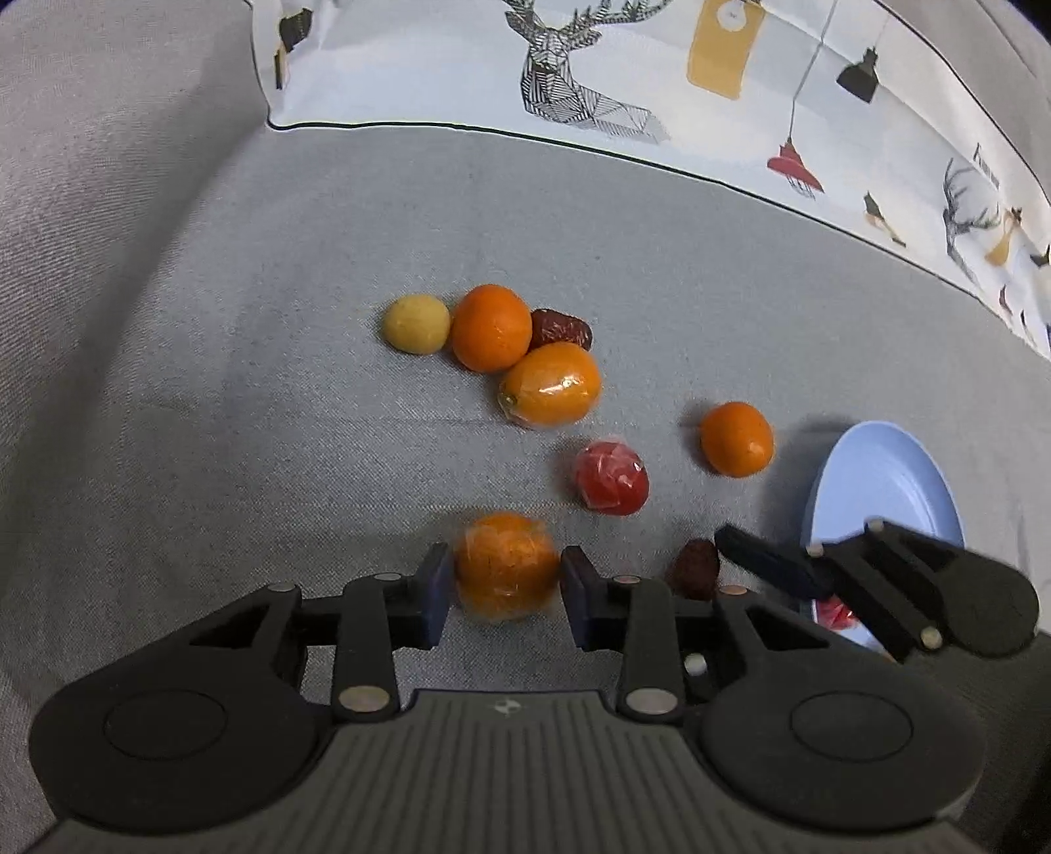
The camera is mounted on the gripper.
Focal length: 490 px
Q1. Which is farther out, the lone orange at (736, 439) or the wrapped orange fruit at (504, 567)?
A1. the lone orange

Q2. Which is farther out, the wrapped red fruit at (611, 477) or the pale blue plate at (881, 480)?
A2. the pale blue plate

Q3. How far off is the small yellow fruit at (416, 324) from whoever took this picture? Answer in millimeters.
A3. 201 millimeters

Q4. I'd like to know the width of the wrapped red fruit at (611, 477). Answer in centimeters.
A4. 3.2 centimeters

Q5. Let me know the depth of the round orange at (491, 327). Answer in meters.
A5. 0.198 meters

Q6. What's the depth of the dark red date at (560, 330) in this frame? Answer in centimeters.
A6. 22.1 centimeters

